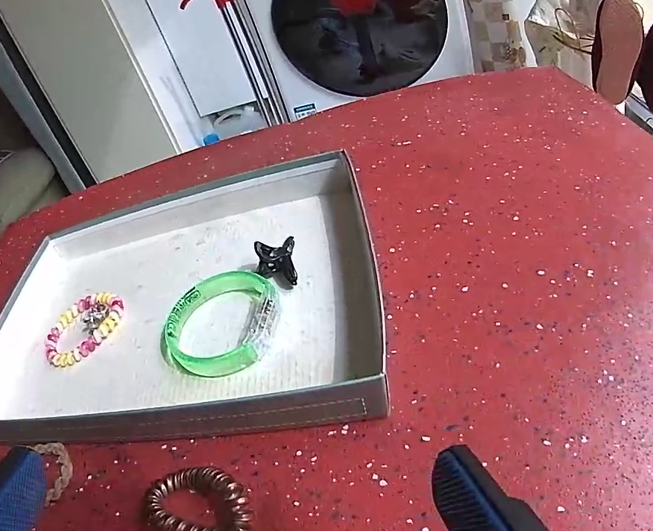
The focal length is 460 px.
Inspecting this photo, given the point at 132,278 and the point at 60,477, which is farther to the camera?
the point at 132,278

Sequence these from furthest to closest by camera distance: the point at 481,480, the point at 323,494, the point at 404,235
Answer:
the point at 404,235 → the point at 323,494 → the point at 481,480

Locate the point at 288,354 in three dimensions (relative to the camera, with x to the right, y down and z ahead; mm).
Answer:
(-21, 50, 256)

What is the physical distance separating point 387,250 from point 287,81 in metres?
1.11

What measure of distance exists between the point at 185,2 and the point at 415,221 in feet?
3.04

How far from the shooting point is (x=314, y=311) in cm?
27.7

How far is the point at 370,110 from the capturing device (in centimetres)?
48.0

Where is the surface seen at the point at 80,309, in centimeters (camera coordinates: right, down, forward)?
(-19.4, 3.2, 32.6)

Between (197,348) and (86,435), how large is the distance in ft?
0.29

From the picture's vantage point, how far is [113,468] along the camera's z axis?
0.727ft

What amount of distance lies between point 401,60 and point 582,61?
549mm

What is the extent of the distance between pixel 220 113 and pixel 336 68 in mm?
395

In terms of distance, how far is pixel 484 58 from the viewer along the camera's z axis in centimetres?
129.3

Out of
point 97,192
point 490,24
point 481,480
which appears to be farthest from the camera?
point 490,24

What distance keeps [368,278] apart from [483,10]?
1299 millimetres

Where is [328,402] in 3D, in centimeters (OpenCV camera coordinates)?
(0.2, 6.2, 20.3)

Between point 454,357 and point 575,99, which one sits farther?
point 575,99

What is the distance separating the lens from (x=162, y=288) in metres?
0.33

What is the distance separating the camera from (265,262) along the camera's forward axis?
0.29m

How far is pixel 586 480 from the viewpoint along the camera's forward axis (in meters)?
0.17

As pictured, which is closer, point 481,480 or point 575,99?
point 481,480

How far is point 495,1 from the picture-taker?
3.827 ft

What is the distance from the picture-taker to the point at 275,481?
20.2 centimetres
